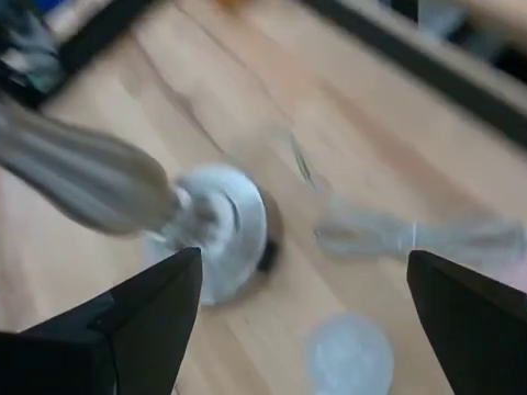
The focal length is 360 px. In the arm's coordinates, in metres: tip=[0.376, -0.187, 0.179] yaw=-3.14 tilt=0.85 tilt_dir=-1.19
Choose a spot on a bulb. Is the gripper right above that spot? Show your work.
Bulb: at (349, 353)
Where the gripper would land: (380, 315)
Error right in the image ≈ -0.024 m
Error up in the image ≈ -0.026 m
Image right, in the arm's axes = (cos(yaw), sin(yaw)) = (cos(-3.14), sin(-3.14)) = (-1.000, -0.002)
Image up, in the arm's axes = (-sin(yaw), cos(yaw)) = (0.002, -1.000)
Move = error right * image right + error up * image up = -0.024 * (-1.000, -0.002) + (-0.026) * (0.002, -1.000) = (0.024, 0.026) m
Target = tip + move = (0.376, -0.187) + (0.024, 0.026) = (0.400, -0.161) m
Distance to move = sqrt(0.024^2 + 0.026^2) = 0.035 m
Lined up (within 0.02 m)? 0.035 >= 0.02, so no
